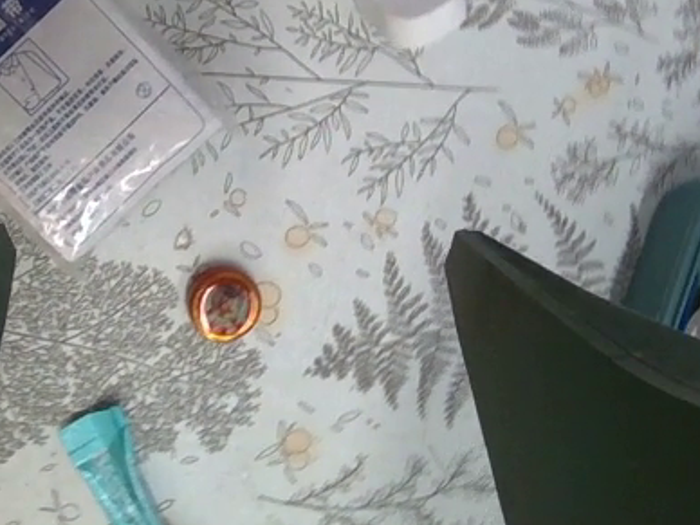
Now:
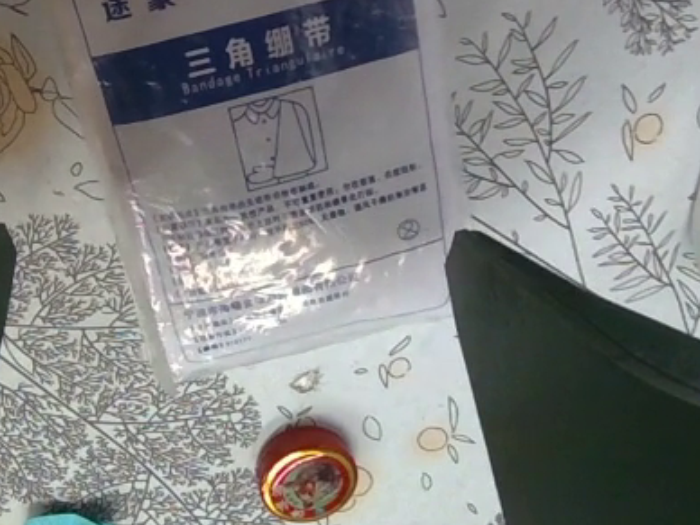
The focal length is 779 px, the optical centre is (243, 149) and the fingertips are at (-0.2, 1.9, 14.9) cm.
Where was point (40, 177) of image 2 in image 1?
out of view
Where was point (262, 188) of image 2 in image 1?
[38, 109]
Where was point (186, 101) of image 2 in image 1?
out of view
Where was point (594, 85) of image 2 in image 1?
out of view
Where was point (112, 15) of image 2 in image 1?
out of view
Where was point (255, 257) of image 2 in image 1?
[63, 154]
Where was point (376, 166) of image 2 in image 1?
[98, 63]
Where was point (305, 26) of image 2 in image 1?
[3, 7]
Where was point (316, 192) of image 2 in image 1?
[72, 95]
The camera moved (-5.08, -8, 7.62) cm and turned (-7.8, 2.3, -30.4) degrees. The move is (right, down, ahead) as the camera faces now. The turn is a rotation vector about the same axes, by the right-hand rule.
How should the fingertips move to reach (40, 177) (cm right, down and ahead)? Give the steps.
In image 1: out of view, so can't triangulate
Depth by eye ≈ 16.8 cm
Right of the camera = (x - centre x) × depth / focal length = (40 - 243) × 16.8 / 779 = -4.4 cm
Down from the camera = (y - centre y) × depth / focal length = (177 - 149) × 16.8 / 779 = 0.6 cm
Offset = (right, down, depth) - fingertips = (-4.4, 0.6, 16.8) - (-0.2, 1.9, 14.9) = (-4.2, -1.3, 1.9) cm
Between the fingers? no
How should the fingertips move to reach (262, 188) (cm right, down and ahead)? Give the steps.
In image 1: (38, 109)
Lens distortion: small
With the camera's turn undone = (38, 109) rotated by (7.8, -2.3, 30.4) degrees = (78, -106)
Shift in y = -106 - 188 = -294 px
Pixels from centre = -106 - 149 = -255 px
Depth = (focal length × move down - pixels from centre × move ahead) / shift = (779 × (-8) - (-255) × 7.62) / (-294) = (-6232 - (-1943.1)) / (-294) = -4288.9 / (-294) = 14.6 cm
Right of the camera = (x - centre x) × depth / focal length = (262 - 243) × 14.6 / 779 = 0.4 cm
Down from the camera = (y - centre y) × depth / focal length = (188 - 149) × 14.6 / 779 = 0.7 cm
Offset = (right, down, depth) - fingertips = (0.4, 0.7, 14.6) - (-0.2, 1.9, 14.9) = (0.6, -1.2, -0.3) cm
Between the fingers? maybe
